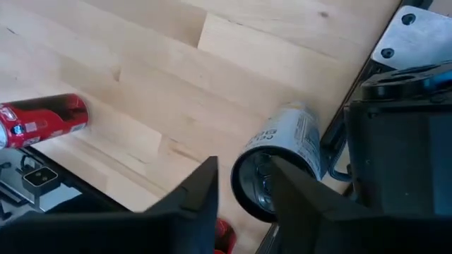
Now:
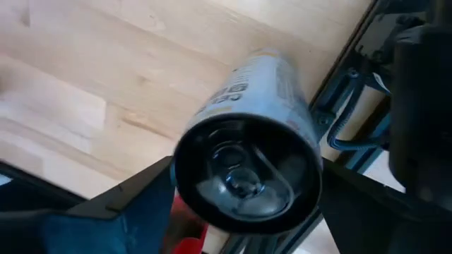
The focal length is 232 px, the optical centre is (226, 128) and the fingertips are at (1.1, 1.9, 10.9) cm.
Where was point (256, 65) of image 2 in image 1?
[284, 116]
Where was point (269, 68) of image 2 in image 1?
[293, 118]
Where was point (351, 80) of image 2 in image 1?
[345, 127]
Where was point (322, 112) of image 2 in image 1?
[327, 151]
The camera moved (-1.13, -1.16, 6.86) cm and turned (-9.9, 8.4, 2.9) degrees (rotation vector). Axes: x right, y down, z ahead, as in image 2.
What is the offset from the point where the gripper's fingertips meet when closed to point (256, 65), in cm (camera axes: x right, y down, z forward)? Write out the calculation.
Match in image 1: (284, 116)
Lens distortion: small
Without the rotation = (284, 116) rotated by (9.9, -8.4, -2.9) degrees = (248, 74)
Shift in y = 74 − 65 = 9 px, too small to triangulate
Estimated depth ≈ 14.9 cm
Right of the camera = (x − centre x) × depth ÷ focal length = (256 − 226) × 14.9 ÷ 232 = 1.9 cm
Down from the camera = (y − centre y) × depth ÷ focal length = (65 − 128) × 14.9 ÷ 232 = -4.0 cm
From the fingertips = (right, down, depth) − fingertips = (1.9, -4.0, 14.9) − (1.1, 1.9, 10.9) = (0.8, -5.9, 4.0) cm
If I closed now, would that point be between the fingertips? no
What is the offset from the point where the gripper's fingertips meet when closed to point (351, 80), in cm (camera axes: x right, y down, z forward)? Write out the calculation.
Match in image 1: (345, 127)
Lens distortion: small
Without the rotation = (345, 127) rotated by (9.9, -8.4, -2.9) degrees = (305, 83)
Shift in x = 305 − 351 = -46 px
Pixels from centre = 305 − 226 = 79 px
Depth = (focal length × move right − pixels from centre × move ahead) ÷ shift = (232 × (-1.13) − 79 × 6.86) ÷ (-46) = (-262.16 − 541.94) ÷ (-46) = -804.1 ÷ (-46) = 17.5 cm
Right of the camera ≈ 9.6 cm
Down from the camera ≈ -3.7 cm
From the fingertips = (right, down, depth) − fingertips = (9.6, -3.7, 17.5) − (1.1, 1.9, 10.9) = (8.5, -5.6, 6.6) cm
If I closed now, would that point be between the fingertips? no
